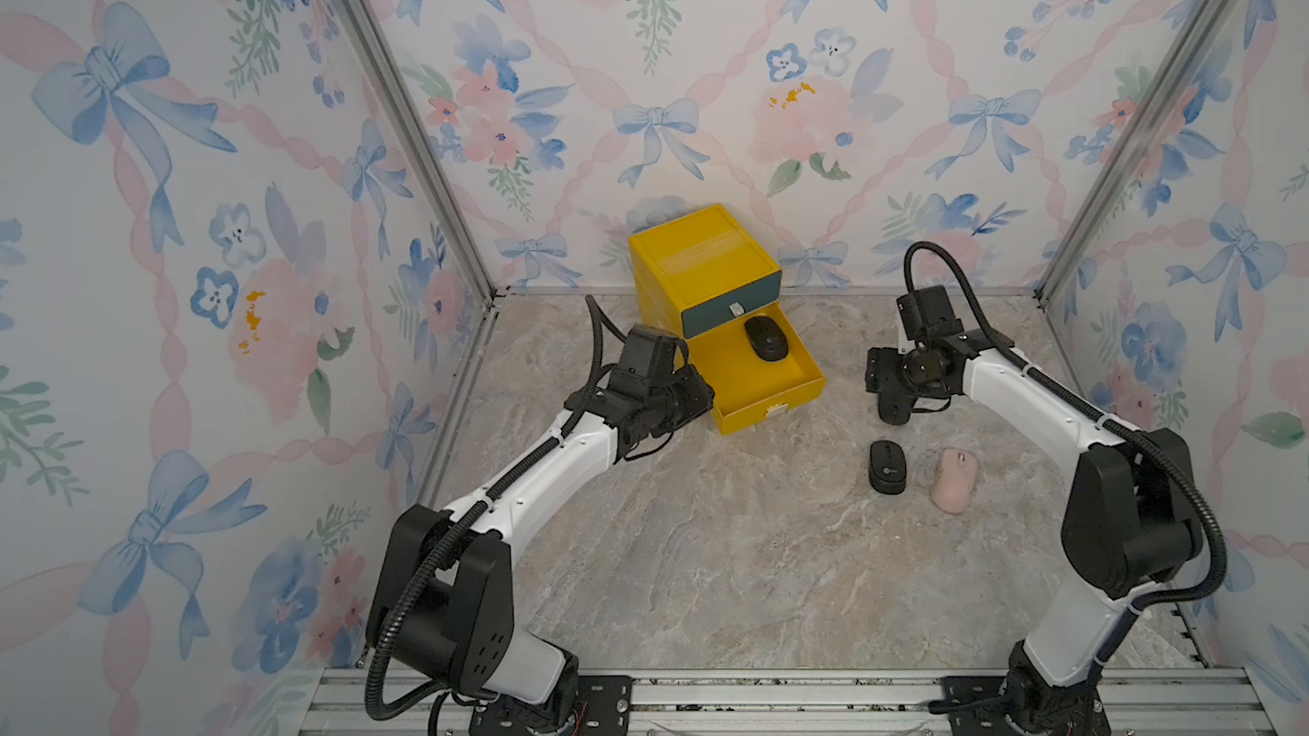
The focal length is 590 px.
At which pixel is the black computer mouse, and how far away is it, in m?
(888, 459), 0.967 m
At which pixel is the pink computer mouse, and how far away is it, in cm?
(953, 481), 94.2 cm
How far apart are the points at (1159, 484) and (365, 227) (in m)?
1.041
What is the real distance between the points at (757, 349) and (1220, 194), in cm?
71.2
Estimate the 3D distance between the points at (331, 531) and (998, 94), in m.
1.190
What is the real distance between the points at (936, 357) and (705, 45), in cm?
59.0
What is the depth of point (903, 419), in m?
1.034
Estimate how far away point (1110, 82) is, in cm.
93.0
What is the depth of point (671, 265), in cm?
96.0
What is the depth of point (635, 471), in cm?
97.4
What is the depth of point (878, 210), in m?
1.127
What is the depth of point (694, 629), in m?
0.825
